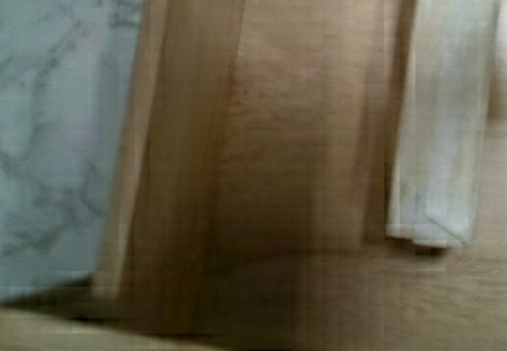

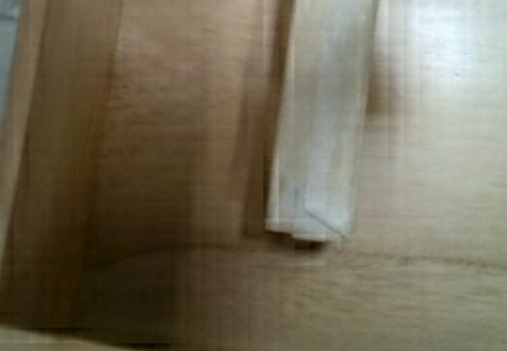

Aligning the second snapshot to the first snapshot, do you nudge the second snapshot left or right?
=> right
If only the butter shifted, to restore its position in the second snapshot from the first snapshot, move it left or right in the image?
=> left
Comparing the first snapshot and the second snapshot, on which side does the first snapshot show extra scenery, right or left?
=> left
